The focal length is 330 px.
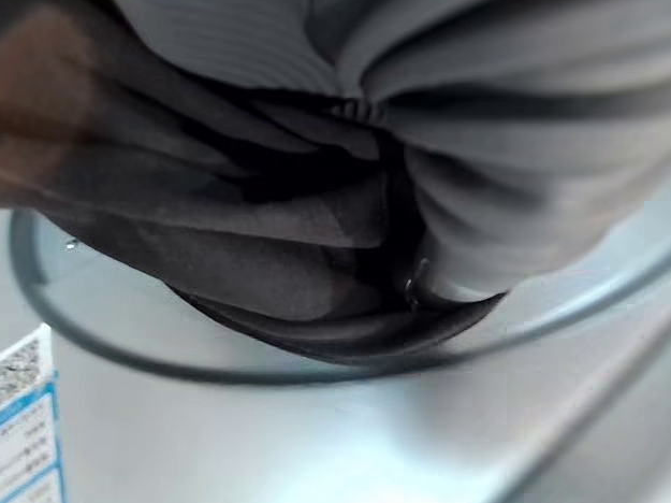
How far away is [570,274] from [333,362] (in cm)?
10.1

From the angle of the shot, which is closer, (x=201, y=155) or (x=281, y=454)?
(x=201, y=155)

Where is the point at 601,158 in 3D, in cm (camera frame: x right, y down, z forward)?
(3.6, -1.3, 4.6)

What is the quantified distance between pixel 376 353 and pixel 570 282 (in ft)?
0.272

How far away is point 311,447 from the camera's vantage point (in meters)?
0.113

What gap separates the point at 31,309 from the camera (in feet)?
0.537

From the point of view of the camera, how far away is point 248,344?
0.138m

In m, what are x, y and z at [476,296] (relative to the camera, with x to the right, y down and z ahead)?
(0.041, 0.013, 0.097)

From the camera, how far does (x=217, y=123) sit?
0.085 m

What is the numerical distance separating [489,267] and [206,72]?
0.074 metres

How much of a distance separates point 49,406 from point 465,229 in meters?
0.173

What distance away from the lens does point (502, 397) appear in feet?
0.368

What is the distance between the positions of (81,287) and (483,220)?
18.5 cm

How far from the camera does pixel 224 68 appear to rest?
7.0 centimetres

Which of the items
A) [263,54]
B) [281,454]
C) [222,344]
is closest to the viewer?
[263,54]

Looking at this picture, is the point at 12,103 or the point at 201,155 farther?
the point at 201,155

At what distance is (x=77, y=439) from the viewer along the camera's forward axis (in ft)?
0.418

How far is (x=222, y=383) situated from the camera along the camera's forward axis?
0.130 m

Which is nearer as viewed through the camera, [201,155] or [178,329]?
[201,155]

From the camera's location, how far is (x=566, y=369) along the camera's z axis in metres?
0.114

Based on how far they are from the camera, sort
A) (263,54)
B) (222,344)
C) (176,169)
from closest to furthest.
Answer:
(263,54) → (176,169) → (222,344)

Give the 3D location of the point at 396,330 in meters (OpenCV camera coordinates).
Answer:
(0.021, 0.027, 0.114)

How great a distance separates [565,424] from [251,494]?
106 millimetres
